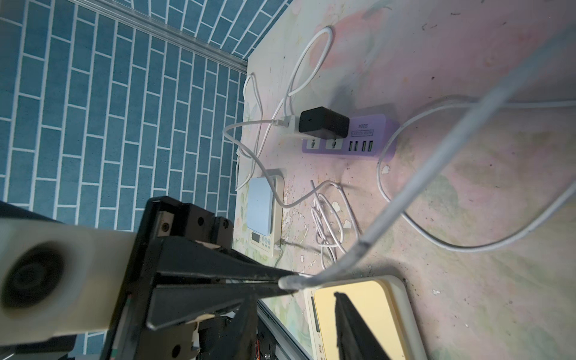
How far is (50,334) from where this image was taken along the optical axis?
8.2 cm

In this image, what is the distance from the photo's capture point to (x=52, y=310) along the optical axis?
0.081 meters

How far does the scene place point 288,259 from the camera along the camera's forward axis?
0.430 metres

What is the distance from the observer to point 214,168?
0.751 metres

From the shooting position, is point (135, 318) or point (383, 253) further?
point (383, 253)

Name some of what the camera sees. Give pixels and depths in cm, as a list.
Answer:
- black adapter (325,122): 25.7 cm

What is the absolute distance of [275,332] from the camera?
1.436 ft

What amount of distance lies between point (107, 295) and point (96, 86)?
699 millimetres

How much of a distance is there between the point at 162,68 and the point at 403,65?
27.57 inches

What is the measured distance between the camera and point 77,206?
0.541 m

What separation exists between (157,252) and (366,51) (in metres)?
0.351

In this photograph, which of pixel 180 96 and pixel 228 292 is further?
pixel 180 96

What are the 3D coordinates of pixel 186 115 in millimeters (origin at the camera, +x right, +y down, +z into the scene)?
(-353, -226, 685)

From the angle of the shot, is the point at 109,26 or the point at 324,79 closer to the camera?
the point at 324,79

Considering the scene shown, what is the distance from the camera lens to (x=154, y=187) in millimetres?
645

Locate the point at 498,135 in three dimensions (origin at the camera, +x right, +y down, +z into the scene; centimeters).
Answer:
(18.4, -4.3, 17.9)

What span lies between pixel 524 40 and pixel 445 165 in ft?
0.358

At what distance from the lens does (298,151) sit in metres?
0.431
